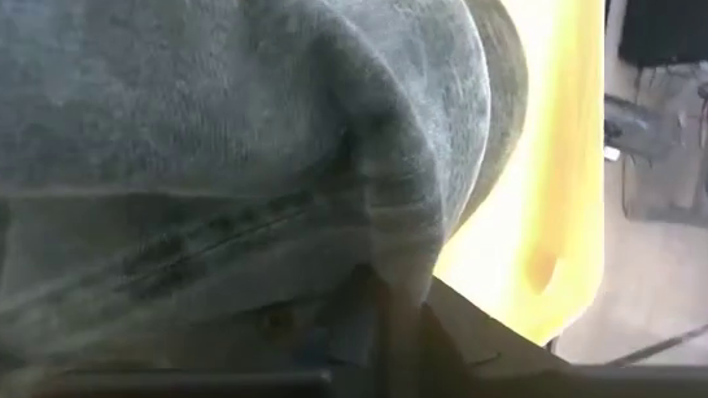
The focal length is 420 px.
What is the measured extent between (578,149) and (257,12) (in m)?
0.161

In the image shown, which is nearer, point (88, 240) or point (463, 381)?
point (463, 381)

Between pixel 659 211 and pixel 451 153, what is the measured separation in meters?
2.192

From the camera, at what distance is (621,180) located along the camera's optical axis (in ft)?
5.805

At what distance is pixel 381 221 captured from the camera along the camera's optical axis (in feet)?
0.302

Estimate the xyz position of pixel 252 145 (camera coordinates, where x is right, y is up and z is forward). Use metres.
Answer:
(-0.021, 0.011, 0.086)

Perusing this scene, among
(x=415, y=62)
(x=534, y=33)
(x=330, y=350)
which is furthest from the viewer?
(x=534, y=33)

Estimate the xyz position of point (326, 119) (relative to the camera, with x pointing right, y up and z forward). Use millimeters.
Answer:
(-6, 17, 89)

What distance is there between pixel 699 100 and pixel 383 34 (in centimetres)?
226.6

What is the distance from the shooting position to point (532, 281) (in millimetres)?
206

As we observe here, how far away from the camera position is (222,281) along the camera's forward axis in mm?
98

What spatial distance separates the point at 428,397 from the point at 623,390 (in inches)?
2.03

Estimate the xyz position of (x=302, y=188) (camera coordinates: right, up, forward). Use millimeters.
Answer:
(-11, 2, 94)

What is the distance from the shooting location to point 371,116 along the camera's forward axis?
0.088m

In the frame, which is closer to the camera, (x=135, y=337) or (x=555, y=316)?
(x=135, y=337)

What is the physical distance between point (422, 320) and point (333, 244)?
27 millimetres

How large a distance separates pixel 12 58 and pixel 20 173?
0.021 m

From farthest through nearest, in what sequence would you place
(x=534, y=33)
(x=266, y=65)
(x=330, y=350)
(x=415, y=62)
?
(x=534, y=33), (x=415, y=62), (x=266, y=65), (x=330, y=350)

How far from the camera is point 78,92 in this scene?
0.078 meters

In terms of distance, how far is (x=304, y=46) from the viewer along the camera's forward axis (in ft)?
0.278

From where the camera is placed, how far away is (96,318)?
0.094 metres

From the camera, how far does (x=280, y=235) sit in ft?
0.316

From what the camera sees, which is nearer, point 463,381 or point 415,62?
point 463,381
